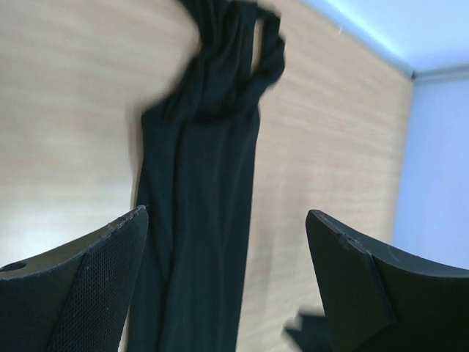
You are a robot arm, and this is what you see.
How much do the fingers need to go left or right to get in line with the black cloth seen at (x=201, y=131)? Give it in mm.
32 millimeters to the left
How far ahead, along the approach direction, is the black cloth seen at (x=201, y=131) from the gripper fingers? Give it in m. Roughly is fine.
~0.15 meters
